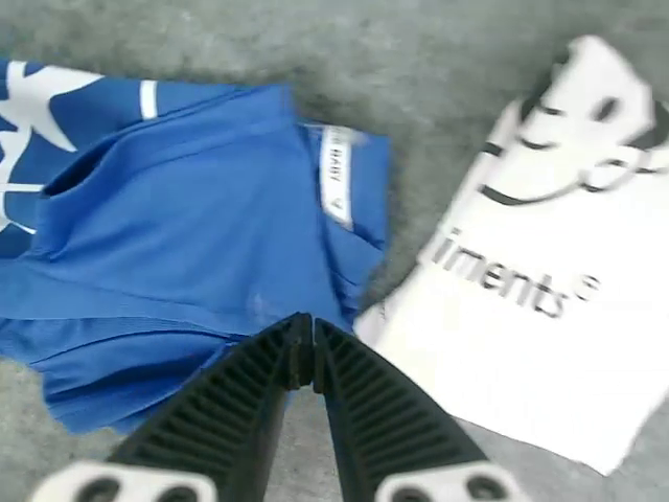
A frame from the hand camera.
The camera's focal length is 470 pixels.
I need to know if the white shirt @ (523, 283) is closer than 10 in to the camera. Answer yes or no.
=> Yes
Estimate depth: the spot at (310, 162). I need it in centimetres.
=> 19.0 cm
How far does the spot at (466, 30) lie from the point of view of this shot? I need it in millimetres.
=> 196 mm
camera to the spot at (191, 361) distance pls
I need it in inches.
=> 9.0 in
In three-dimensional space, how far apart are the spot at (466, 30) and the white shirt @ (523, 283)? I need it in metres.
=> 0.112 m
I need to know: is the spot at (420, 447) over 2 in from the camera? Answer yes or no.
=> Yes
